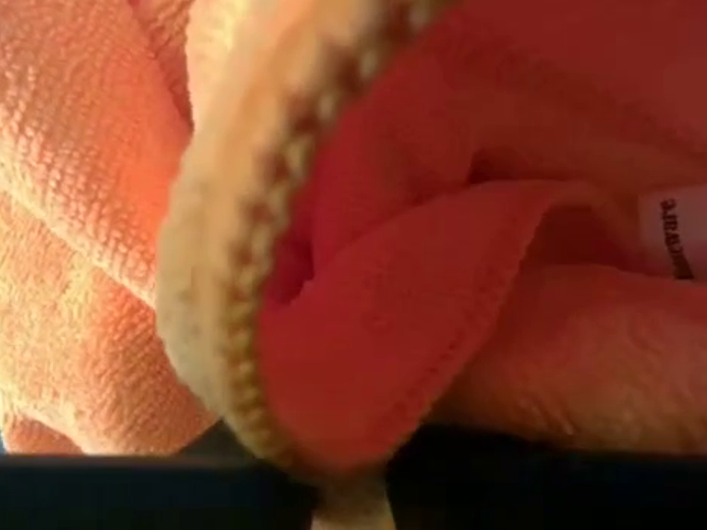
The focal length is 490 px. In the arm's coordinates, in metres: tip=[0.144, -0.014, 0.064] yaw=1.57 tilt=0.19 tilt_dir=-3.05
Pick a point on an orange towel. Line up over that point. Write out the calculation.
Orange towel: at (452, 271)
Where the gripper would land: (349, 360)
Gap right in the image ≈ 0.014 m
Gap up in the image ≈ 0.025 m
Image right, in the arm's axes = (cos(yaw), sin(yaw)) = (cos(1.57), sin(1.57)) = (0.001, 1.000)
Image up, in the arm's axes = (-sin(yaw), cos(yaw)) = (-1.000, 0.001)
Move = gap right × image right + gap up × image up = 0.014 × (0.001, 1.000) + 0.025 × (-1.000, 0.001) = (-0.025, 0.014) m
Goal = tip + move = (0.144, -0.014) + (-0.025, 0.014) = (0.119, 0.000) m
Distance to move = √((-0.025)² + 0.014²) = 0.029 m
Already lined up (within 0.02 m)? 0.029 ≥ 0.02, so no
